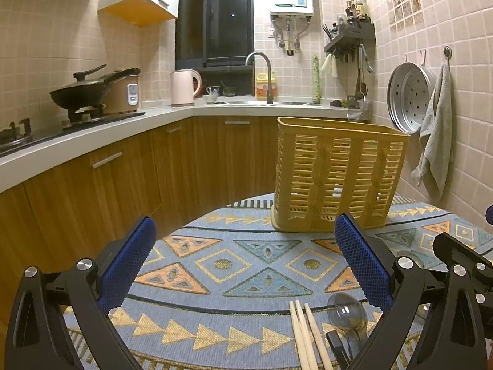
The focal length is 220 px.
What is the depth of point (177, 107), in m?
1.309
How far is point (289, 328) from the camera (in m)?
0.152
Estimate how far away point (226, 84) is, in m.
1.862
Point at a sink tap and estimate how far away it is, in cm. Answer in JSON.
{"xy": [269, 91], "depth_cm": 161.3}
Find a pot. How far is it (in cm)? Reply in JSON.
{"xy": [83, 93], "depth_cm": 70.4}
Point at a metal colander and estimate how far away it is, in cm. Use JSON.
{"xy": [410, 87], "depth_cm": 69.0}
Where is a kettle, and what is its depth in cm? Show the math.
Position in the image: (182, 78)
Edge pixels: (170, 87), (201, 87)
Size in the image = 201 - 170 = 31 px
Real size: about 20.6 cm
Depth = focal length * real size / size in the image = 220 * 20.6 / 31 = 146.2 cm
